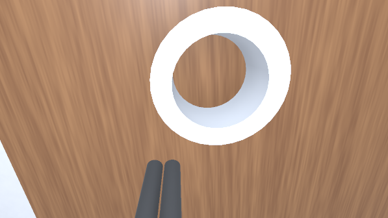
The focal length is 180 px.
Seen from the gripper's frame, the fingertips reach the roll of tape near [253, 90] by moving eight centimetres to the right, three centimetres up and six centimetres forward.
